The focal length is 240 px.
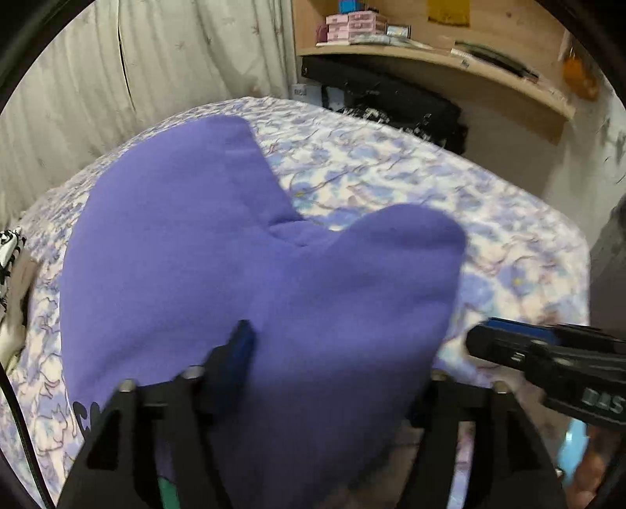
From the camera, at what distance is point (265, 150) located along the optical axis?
440mm

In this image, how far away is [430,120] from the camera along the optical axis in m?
0.677

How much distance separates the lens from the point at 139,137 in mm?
724

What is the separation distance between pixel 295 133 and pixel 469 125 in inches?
31.14

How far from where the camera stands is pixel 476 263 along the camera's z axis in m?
0.208

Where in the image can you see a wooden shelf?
[430,54]

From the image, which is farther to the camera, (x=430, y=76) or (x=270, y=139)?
(x=430, y=76)

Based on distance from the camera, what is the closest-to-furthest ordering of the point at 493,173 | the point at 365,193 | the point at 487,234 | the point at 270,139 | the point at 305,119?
the point at 487,234 < the point at 365,193 < the point at 270,139 < the point at 305,119 < the point at 493,173

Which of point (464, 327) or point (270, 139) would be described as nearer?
point (464, 327)

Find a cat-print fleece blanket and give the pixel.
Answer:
[176, 261]

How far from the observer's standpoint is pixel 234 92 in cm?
102.3

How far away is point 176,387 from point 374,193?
1.029 ft

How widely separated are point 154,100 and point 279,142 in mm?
952

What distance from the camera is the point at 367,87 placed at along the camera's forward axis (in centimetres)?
75.0

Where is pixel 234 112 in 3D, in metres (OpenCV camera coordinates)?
(-0.276, -0.547, 0.699)

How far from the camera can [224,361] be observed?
0.080 metres

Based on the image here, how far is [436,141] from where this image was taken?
76.8cm

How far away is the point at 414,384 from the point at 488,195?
381mm

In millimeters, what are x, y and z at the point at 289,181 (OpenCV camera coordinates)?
(-34, -130, 352)
